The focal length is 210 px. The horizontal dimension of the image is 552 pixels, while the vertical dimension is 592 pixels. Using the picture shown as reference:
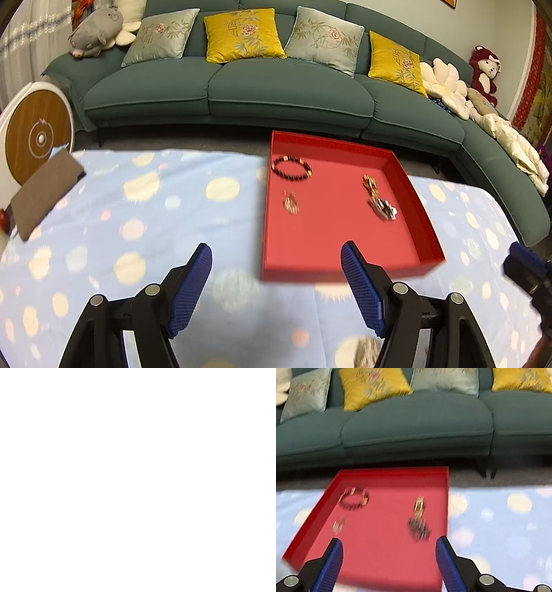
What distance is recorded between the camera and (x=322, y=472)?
1.339 meters

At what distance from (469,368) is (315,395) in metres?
1.006

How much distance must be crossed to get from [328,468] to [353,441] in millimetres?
561

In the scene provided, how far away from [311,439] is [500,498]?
0.943 meters

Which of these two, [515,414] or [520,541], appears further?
[515,414]

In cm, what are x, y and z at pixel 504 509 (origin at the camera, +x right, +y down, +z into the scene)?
(17.1, 5.2, 35.6)

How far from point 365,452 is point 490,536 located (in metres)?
0.769

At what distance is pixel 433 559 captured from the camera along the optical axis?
29.2 cm

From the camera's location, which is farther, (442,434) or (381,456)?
(381,456)

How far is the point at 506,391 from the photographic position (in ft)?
3.310

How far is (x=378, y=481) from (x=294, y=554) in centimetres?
23.0

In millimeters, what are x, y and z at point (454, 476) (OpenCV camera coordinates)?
(226, -21, 1119)

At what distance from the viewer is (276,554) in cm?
31.7

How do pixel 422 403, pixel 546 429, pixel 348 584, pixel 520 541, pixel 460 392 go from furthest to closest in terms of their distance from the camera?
pixel 460 392 > pixel 422 403 > pixel 546 429 > pixel 520 541 > pixel 348 584

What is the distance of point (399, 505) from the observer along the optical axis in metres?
0.401

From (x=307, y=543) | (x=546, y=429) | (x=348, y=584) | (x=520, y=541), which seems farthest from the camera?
(x=546, y=429)

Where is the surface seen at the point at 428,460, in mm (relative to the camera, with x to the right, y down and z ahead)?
(93, -120, 1278)

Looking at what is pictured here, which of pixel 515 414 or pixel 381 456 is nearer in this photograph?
pixel 515 414

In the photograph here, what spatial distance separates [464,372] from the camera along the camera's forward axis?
1.062 meters

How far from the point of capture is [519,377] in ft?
3.246

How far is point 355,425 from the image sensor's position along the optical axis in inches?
37.07

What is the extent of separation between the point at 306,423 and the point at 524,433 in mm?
1162

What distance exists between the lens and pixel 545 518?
1.042 ft
